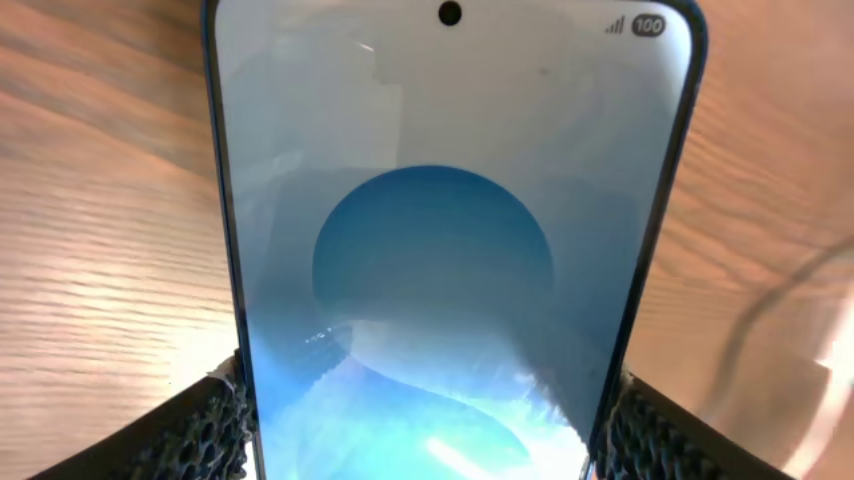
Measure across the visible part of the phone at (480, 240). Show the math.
Real size ≈ 7.7 cm
Endpoints: (227, 240), (654, 240)
Size in pixels = 654 − 227 = 427 px
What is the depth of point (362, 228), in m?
0.077
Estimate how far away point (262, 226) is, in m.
0.078
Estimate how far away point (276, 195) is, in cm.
7.6
